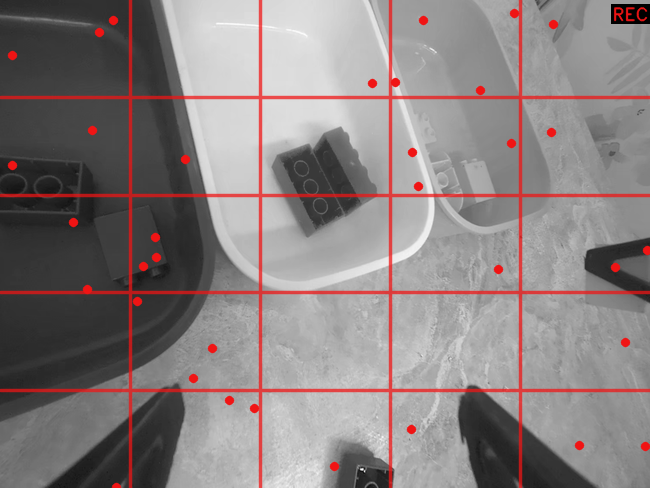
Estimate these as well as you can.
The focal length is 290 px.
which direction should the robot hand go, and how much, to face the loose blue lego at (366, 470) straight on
3.4cm right, 14.4cm down
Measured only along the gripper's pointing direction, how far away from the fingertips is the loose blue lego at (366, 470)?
5.3cm
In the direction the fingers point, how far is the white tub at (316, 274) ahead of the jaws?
8.7cm
